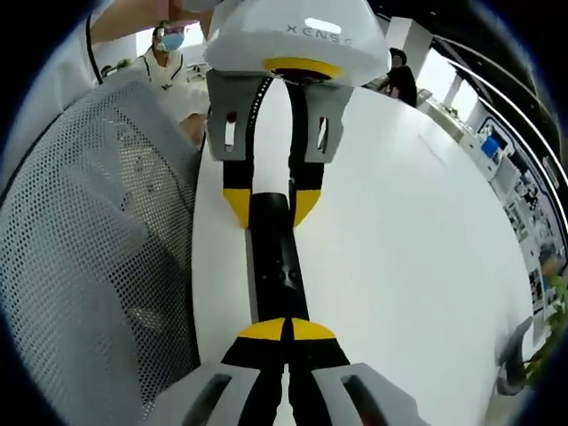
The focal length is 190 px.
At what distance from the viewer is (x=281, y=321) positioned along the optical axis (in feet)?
0.33

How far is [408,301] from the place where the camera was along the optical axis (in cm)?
15.5

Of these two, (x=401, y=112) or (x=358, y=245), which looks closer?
(x=358, y=245)

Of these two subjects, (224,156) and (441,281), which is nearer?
(224,156)

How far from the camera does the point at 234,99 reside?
9.2 centimetres

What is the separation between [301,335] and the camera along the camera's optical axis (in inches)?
3.22

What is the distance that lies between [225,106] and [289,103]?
1.092 ft

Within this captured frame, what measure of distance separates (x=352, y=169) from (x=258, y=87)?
19.7 cm

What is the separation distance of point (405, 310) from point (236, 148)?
21.1 cm

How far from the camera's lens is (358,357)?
124mm

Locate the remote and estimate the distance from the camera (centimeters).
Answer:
[277, 262], 15.0 centimeters

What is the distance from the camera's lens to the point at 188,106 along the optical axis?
725 mm

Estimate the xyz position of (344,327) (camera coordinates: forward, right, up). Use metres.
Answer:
(0.138, 0.051, -0.086)

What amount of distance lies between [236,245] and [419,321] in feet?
0.68

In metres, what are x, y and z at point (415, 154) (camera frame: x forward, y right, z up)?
(0.337, 0.307, 0.169)

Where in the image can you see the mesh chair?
(89, 240)

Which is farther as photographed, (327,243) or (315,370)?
(327,243)

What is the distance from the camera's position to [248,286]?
147 mm

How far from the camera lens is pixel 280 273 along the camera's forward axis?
144mm
